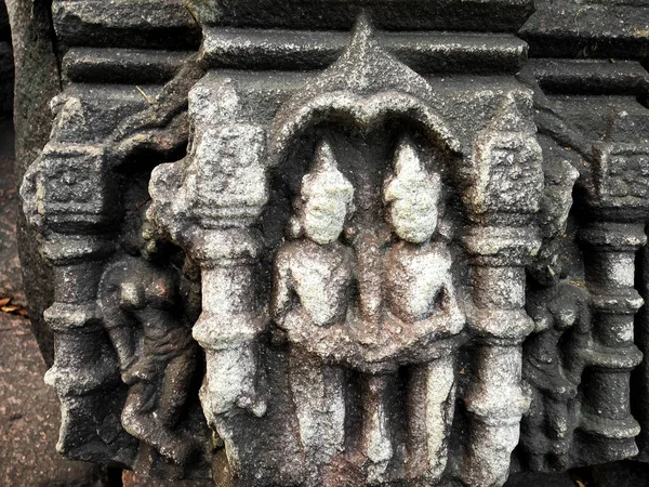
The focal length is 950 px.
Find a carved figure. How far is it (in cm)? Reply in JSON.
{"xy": [423, 302], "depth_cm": 106.9}
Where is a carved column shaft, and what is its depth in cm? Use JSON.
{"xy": [612, 337], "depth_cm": 121.4}
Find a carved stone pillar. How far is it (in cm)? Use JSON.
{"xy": [220, 246], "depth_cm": 104.2}
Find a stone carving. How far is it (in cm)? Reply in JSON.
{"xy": [149, 350], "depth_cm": 117.6}
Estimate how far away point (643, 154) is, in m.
1.174
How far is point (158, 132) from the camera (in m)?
1.148
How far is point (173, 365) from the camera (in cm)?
117.8
